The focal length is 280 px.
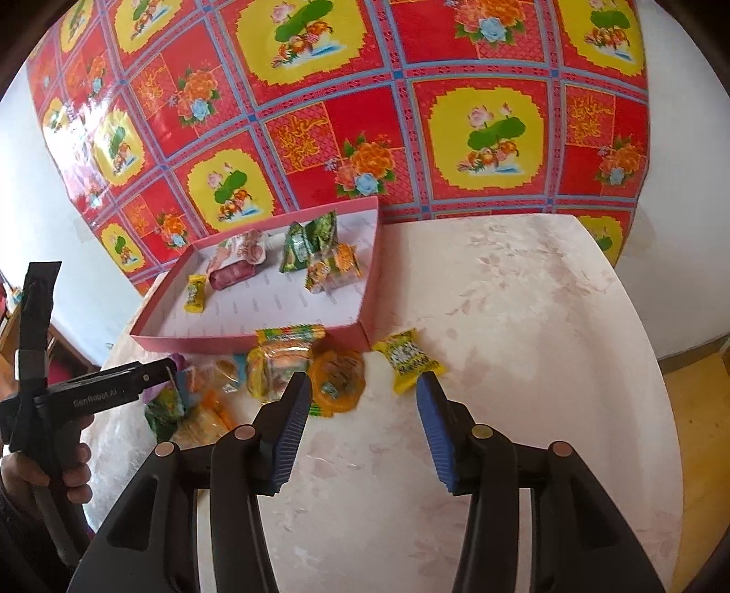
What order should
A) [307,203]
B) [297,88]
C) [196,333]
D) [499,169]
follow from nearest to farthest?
1. [297,88]
2. [499,169]
3. [196,333]
4. [307,203]

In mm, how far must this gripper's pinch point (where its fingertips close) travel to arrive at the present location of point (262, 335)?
91

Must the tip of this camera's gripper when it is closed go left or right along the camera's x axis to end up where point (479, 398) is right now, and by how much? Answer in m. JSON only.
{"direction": "right", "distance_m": 0.066}

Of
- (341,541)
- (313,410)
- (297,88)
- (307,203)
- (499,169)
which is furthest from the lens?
(307,203)

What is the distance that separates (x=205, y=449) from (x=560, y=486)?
0.337 feet

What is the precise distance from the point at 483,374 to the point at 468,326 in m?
0.038

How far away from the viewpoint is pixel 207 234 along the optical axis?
0.342m

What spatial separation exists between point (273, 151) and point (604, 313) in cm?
33.9

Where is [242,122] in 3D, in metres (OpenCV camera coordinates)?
(-0.127, -0.190, 0.226)

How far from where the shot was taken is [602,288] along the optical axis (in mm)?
167

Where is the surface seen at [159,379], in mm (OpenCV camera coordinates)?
(-166, 59, 176)

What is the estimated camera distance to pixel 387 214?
0.982 ft

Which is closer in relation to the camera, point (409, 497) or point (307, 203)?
point (409, 497)

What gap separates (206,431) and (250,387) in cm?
4.7

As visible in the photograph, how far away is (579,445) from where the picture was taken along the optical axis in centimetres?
10.6

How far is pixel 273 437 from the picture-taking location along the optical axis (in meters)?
0.073

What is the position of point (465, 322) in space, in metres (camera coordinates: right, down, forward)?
(0.070, 0.012, 0.188)

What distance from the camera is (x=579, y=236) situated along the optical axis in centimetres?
21.1

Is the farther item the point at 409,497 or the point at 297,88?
the point at 297,88

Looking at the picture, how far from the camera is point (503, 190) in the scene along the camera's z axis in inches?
9.97

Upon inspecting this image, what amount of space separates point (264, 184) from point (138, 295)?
0.454m

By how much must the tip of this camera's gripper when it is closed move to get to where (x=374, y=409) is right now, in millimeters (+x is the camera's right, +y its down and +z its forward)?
(5, 27, 35)

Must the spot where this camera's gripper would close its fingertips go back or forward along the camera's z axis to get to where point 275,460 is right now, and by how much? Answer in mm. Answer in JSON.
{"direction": "back", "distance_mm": 62}

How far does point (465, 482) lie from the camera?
61 mm

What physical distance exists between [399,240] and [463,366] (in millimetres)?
151

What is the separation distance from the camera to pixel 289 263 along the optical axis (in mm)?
270

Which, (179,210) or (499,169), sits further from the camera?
(179,210)
